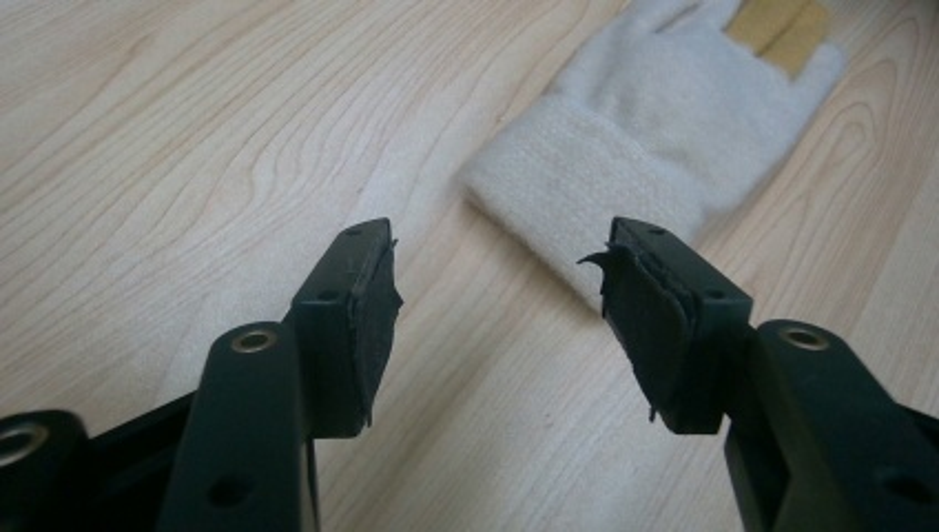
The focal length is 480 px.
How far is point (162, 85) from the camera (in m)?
0.176
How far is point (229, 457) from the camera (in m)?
0.053
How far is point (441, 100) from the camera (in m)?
0.189
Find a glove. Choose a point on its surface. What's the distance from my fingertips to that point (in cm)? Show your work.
Where the fingertips would meet: at (490, 245), depth ≈ 10.8 cm
Glove: at (667, 120), depth ≈ 16.7 cm
Ahead = object depth − fingertip depth = 16.7 − 10.8 = 5.9 cm
Right of the fingertips ≈ 6.4 cm
Down from the fingertips ≈ -4.6 cm
Distance = √(ahead² + right² + down²) = √(5.9² + 6.4² + (-4.6)²) = 9.8 cm
